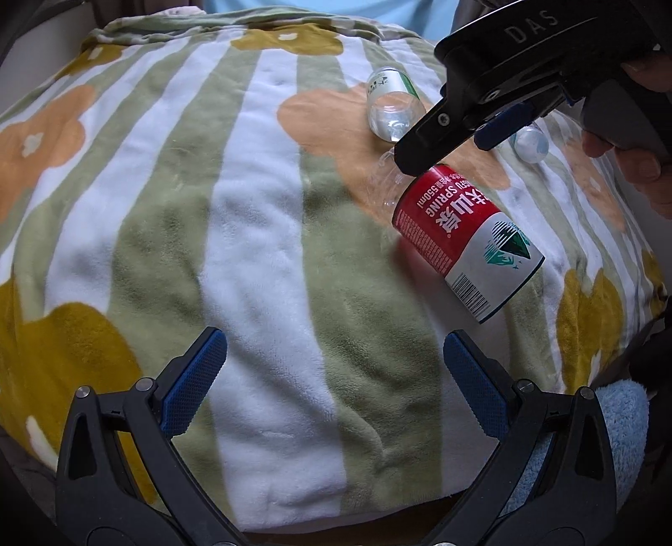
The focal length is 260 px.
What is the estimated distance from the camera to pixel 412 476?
0.387 feet

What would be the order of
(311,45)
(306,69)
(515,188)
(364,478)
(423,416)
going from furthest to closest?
(311,45)
(306,69)
(515,188)
(423,416)
(364,478)

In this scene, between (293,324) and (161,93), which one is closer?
(293,324)

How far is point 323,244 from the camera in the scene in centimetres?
18.2

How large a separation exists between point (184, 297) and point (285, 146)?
0.544 ft

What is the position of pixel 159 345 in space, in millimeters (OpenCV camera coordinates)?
(-108, 51, 126)

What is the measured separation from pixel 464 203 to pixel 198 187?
19.9cm

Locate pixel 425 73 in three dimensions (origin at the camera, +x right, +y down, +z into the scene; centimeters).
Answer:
(19.7, -40.8, 42.3)

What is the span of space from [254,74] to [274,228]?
304mm

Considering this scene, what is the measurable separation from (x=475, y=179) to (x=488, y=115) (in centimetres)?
22.8

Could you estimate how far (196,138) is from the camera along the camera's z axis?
0.707 feet

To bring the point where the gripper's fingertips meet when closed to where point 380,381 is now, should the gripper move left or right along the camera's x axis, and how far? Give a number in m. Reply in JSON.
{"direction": "right", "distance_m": 0.028}

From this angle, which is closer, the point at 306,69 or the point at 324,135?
the point at 324,135

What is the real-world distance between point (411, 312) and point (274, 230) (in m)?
0.111

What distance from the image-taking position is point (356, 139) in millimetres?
254

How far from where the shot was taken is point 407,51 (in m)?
0.482

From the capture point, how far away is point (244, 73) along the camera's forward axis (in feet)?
0.990

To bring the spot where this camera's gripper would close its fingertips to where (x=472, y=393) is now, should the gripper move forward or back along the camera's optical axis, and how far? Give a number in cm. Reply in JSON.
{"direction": "back", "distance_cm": 5.0}

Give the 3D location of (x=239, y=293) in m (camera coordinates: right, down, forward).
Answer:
(-0.059, 0.019, 0.152)

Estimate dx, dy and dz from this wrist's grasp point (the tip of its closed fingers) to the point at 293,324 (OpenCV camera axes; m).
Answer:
(-0.024, 0.002, 0.020)

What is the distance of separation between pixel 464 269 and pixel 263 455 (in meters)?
0.165

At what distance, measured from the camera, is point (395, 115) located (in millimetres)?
241

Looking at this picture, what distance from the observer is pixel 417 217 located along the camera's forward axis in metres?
0.163

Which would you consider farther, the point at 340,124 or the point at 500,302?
the point at 340,124

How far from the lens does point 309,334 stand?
0.149m

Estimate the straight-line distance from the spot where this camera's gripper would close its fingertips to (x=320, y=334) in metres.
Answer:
0.023

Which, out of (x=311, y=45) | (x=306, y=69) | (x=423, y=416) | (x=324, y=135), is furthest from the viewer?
(x=311, y=45)
